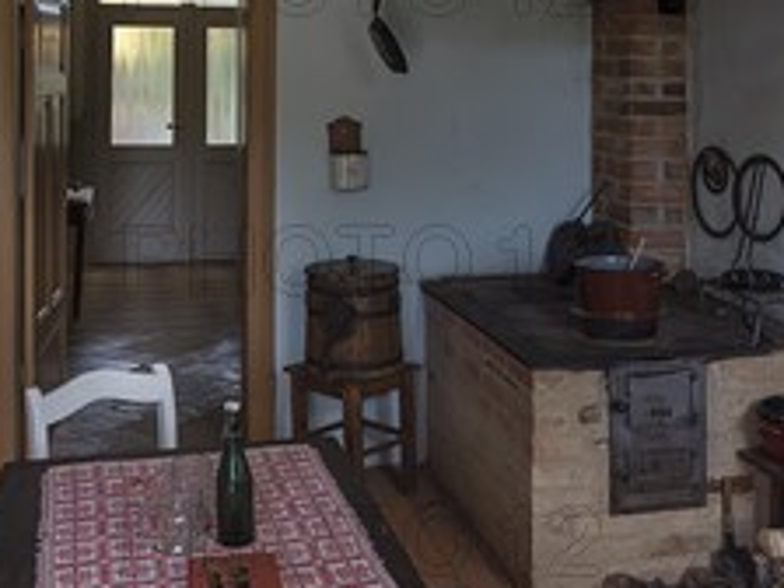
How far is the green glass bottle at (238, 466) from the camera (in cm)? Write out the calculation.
Edges: (235, 400), (235, 548)
True size: about 24.8 cm
Apparent size = 548 - 400 = 148 px
Focal length: about 1340 px
Depth = focal length * true size / apparent size = 1340 * 24.8 / 148 = 224.5 cm
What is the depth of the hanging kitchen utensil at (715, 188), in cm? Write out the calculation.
Edges: (714, 144), (711, 239)
True size: about 34.1 cm
Apparent size = sqrt((714 - 711)^2 + (239 - 144)^2) = 95 px
Depth = focal length * true size / apparent size = 1340 * 34.1 / 95 = 481.0 cm
